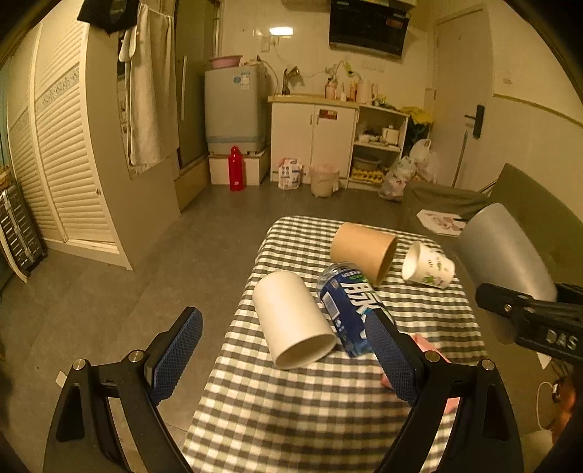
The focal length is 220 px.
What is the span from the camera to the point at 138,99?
764 millimetres

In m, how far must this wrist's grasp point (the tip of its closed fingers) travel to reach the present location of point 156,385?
0.085

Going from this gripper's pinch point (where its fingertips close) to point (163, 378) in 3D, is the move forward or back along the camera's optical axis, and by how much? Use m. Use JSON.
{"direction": "back", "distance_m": 0.066}

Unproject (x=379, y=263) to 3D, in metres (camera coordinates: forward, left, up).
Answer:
(0.291, -0.135, -0.021)

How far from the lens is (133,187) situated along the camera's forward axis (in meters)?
0.963

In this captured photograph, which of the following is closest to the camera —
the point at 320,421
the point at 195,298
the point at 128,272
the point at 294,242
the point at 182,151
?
the point at 320,421

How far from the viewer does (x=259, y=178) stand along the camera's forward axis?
1.915 m

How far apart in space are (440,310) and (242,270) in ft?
3.020

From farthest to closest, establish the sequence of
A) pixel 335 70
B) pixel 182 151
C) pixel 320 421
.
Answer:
pixel 335 70 → pixel 182 151 → pixel 320 421

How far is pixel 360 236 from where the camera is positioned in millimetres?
322

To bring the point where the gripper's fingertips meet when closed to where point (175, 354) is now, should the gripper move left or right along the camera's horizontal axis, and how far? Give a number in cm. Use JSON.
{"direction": "left", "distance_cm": 4.4}

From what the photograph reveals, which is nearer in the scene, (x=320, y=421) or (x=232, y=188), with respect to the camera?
(x=320, y=421)

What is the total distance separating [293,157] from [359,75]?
1.121 meters

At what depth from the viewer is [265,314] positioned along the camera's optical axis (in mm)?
235

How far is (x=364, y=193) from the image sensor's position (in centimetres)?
191.2

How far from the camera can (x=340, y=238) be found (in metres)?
0.338

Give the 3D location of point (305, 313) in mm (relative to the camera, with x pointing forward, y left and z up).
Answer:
(218, -23, -65)

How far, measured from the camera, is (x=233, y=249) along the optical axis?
1.221 meters

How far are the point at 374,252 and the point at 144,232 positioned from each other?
1.248m

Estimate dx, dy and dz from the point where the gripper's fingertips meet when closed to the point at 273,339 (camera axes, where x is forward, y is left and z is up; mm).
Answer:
(81, 9, -56)

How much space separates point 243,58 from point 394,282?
7.898 ft

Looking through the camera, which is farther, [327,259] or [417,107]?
[417,107]

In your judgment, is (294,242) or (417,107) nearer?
(294,242)

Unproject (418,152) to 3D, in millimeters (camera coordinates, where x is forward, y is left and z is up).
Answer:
(1643, -1255, 888)

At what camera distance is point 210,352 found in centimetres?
73.7

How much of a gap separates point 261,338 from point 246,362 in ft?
0.123

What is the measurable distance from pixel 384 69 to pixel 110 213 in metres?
2.505
